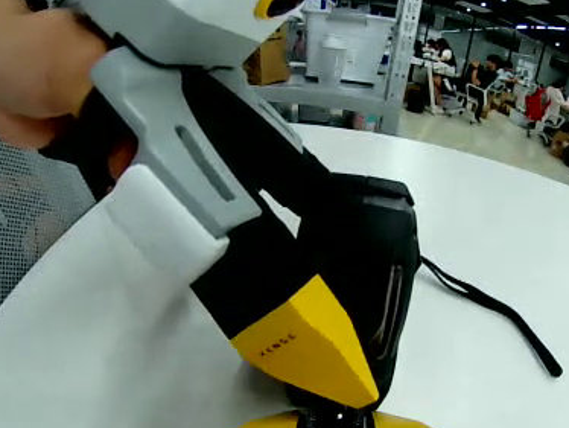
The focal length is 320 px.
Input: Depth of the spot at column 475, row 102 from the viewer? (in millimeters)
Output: Its depth is about 3809 millimeters.
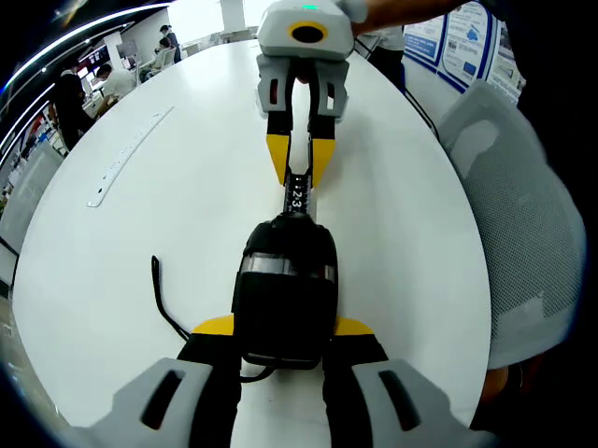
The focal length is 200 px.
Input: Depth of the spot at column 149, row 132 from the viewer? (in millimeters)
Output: Its depth is about 312 millimeters.
